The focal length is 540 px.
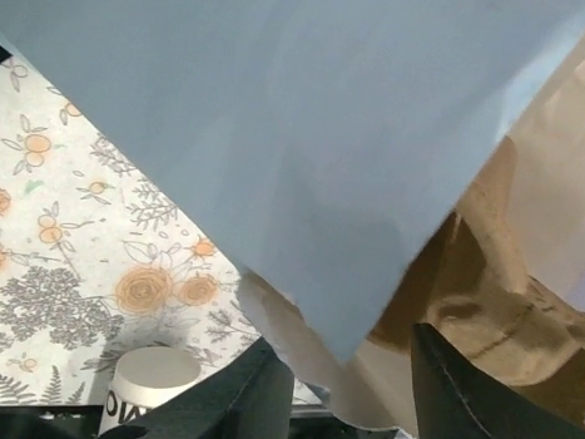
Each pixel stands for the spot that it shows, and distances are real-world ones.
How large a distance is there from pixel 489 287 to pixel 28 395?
15.24 inches

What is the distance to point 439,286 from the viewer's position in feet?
0.453

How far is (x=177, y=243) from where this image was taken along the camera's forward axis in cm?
40.8

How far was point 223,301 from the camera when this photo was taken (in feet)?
1.472

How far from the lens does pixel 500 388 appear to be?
0.085 meters

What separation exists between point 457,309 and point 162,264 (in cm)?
30.7

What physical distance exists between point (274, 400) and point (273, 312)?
4.6 cm

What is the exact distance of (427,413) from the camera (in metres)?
0.079

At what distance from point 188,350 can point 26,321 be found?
124 millimetres

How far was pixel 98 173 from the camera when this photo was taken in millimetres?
362

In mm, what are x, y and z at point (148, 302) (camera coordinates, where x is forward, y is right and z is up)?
(420, -107, -63)

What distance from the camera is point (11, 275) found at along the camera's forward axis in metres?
0.367

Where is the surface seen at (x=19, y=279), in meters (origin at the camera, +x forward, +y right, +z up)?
(0.371, -0.175, -0.039)

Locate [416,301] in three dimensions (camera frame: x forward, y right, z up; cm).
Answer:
(14.0, 3.3, -2.2)

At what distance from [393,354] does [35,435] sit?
11.9 cm

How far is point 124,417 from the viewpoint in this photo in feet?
1.297

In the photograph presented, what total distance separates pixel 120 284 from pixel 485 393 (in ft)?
1.167

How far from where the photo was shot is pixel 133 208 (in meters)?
0.382
